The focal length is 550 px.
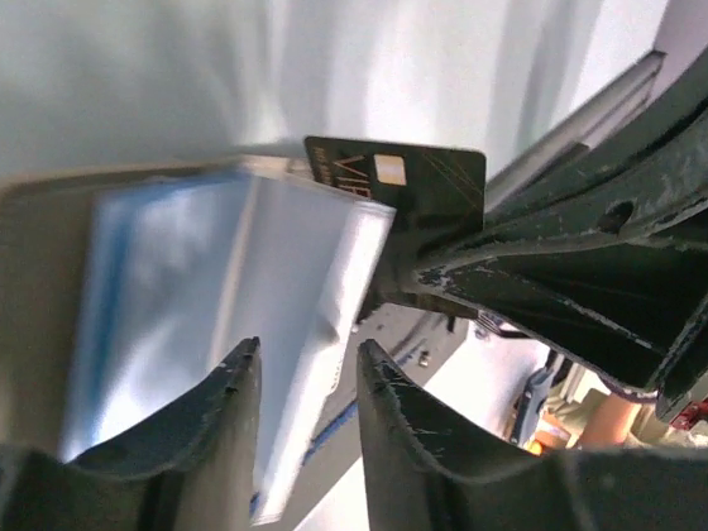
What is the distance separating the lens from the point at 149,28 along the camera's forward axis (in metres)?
0.12

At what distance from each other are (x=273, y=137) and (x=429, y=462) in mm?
124

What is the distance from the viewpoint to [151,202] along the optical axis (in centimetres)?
13.7

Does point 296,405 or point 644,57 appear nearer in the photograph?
point 296,405

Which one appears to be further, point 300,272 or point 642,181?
point 300,272

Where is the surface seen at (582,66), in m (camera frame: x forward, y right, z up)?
(0.391, 0.157, 0.138)

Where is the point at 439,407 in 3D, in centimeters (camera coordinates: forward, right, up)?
(9.6, 1.5, -2.5)

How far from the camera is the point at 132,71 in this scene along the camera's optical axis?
0.398 feet

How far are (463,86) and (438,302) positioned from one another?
0.11 metres

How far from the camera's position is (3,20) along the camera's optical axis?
0.10 metres

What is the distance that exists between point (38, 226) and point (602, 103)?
47.3 cm

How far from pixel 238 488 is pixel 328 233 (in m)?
0.07

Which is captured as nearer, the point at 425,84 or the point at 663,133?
the point at 663,133

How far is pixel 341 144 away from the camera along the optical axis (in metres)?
0.17

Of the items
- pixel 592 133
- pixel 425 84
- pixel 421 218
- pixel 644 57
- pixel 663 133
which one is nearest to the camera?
pixel 663 133

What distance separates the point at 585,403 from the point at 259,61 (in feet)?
2.51

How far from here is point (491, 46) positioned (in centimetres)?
26.3

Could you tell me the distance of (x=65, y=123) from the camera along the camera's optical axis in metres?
0.11

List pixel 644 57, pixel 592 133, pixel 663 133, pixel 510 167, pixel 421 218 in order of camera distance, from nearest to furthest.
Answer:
pixel 663 133 < pixel 421 218 < pixel 510 167 < pixel 592 133 < pixel 644 57

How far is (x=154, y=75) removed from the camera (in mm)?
126

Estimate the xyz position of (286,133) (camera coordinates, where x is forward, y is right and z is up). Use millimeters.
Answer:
(171, -22, 42)

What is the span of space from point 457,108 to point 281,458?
181 mm

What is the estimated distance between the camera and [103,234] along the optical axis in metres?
0.13
